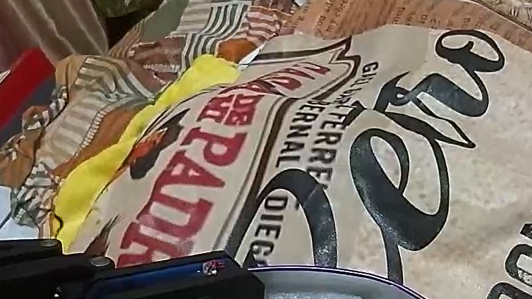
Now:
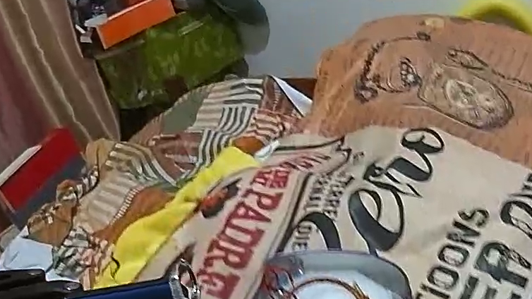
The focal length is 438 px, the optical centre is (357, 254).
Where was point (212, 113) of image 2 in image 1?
[198, 14]
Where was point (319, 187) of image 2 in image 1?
[302, 124]
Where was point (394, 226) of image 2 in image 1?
[430, 202]
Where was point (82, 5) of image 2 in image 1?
out of view
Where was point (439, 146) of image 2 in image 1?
[497, 59]
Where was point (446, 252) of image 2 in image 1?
[521, 260]
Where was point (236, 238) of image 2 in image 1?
[167, 218]
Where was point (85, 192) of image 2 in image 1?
[51, 118]
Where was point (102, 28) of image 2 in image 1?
out of view
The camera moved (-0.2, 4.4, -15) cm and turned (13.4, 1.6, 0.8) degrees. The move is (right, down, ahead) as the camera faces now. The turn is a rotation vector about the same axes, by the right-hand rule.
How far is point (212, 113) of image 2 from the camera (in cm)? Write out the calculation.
In image 1: (198, 14)
Lens distortion: too large to triangulate
Depth: about 103.1 cm
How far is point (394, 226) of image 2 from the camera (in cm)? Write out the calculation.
In image 1: (430, 202)
Lens distortion: small
With the camera's turn undone = (430, 202) rotated by (-13.4, -1.6, -0.8) degrees = (417, 304)
Parallax in y = 304 - 226 = 78 px
Pixels from centre = 304 - 254 = 50 px
Depth = (focal length * move down - pixels from centre * move ahead) / parallax = (438 * 4.4 - 50 * (-15)) / 78 = (1927.2 - (-750)) / 78 = 2677.2 / 78 = 34.3 cm
